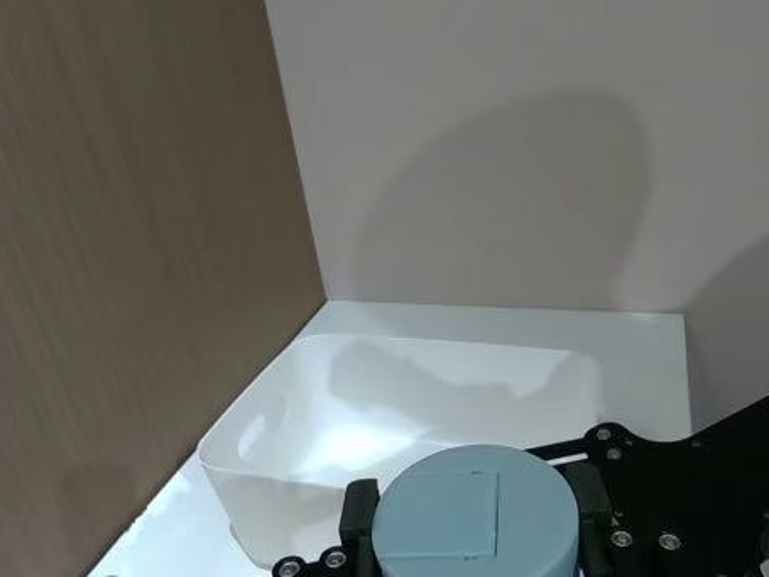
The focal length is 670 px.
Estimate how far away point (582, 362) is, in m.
0.597
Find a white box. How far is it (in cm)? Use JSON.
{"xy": [411, 428], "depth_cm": 67.6}
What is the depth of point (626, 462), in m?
0.249
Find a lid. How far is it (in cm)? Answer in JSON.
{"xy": [477, 530], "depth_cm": 16.9}
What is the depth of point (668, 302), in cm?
84.0
